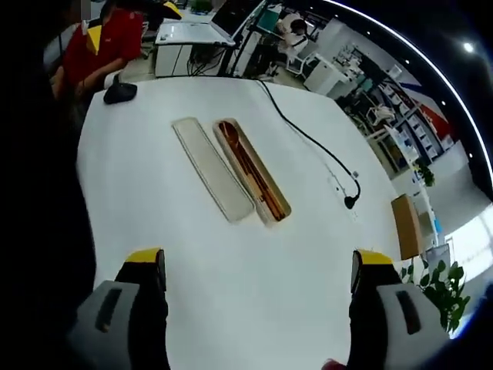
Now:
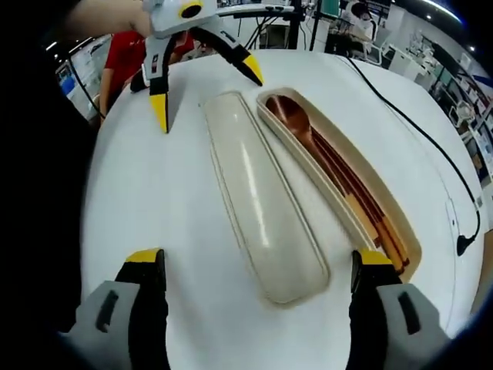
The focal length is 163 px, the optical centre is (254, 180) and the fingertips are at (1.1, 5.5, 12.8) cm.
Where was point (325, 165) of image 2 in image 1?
[240, 160]
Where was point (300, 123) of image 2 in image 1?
[234, 138]
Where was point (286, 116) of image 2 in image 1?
[228, 134]
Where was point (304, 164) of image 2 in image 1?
[231, 159]
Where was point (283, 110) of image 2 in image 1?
[227, 131]
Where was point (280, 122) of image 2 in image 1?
[225, 139]
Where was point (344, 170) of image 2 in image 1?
[249, 162]
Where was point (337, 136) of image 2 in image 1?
[249, 145]
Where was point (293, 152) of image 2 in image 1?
[227, 153]
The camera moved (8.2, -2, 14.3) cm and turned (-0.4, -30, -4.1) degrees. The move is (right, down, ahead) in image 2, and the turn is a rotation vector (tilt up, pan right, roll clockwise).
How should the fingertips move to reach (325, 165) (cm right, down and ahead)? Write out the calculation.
In image 1: (240, 160)
Lens distortion: too large to triangulate
Depth ≈ 13.7 cm
Right of the camera ≈ 6.4 cm
Down from the camera ≈ -1.4 cm
Offset = (right, down, depth) − fingertips = (6.4, -1.4, 13.7) − (1.1, 5.5, 12.8) = (5.3, -6.9, 0.9) cm
Is that point where the fingertips would close? no
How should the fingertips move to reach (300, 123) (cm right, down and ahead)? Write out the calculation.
In image 1: (234, 138)
Lens distortion: too large to triangulate
Depth ≈ 15.6 cm
Right of the camera ≈ 4.7 cm
Down from the camera ≈ -5.9 cm
Offset = (right, down, depth) − fingertips = (4.7, -5.9, 15.6) − (1.1, 5.5, 12.8) = (3.6, -11.4, 2.8) cm
Is that point where the fingertips would close? no
